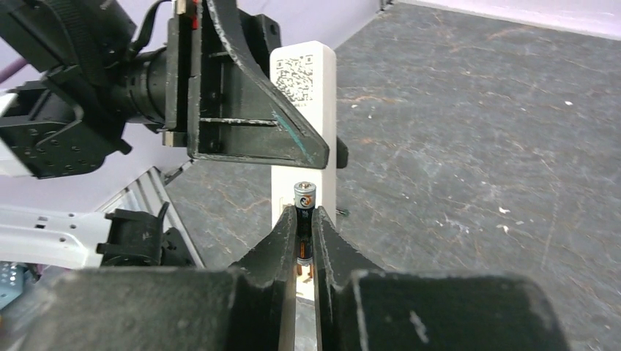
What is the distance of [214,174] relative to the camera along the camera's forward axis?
2.049 ft

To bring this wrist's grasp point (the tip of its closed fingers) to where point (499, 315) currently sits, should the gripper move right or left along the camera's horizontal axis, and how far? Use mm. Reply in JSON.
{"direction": "right", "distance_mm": 21}

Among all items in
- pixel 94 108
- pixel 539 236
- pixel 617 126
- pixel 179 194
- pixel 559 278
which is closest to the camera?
pixel 94 108

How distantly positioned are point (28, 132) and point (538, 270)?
49.4 cm

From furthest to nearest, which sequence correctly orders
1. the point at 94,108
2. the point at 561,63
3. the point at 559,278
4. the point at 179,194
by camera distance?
the point at 179,194
the point at 561,63
the point at 559,278
the point at 94,108

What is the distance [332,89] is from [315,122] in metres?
0.023

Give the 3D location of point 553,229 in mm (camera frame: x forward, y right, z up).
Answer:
(360, 280, -61)

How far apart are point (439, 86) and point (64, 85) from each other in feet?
1.738

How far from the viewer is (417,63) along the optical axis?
0.612m

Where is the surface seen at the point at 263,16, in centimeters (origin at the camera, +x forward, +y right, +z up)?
(21.7, -3.1, 11.0)

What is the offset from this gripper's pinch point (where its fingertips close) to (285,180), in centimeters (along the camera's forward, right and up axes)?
(3.7, -1.2, 1.4)

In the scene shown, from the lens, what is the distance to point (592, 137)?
40.6cm

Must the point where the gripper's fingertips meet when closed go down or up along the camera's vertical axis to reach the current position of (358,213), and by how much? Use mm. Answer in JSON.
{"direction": "down", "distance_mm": 38}

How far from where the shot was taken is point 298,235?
0.142m

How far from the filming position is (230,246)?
50.7 cm

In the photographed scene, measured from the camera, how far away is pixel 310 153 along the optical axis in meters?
0.169

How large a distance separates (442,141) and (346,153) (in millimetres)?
346

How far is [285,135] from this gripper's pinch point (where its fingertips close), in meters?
0.049

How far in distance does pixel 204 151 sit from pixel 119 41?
11.1 cm

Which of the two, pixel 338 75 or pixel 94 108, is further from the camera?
pixel 338 75

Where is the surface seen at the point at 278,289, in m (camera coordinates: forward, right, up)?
(0.064, -0.006, -0.023)

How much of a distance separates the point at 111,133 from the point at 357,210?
1.061ft

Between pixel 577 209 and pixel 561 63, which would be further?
pixel 561 63

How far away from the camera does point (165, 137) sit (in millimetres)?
187

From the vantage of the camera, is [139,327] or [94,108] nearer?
[139,327]

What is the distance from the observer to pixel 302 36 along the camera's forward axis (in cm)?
76.0

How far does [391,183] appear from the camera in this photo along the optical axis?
0.472 metres
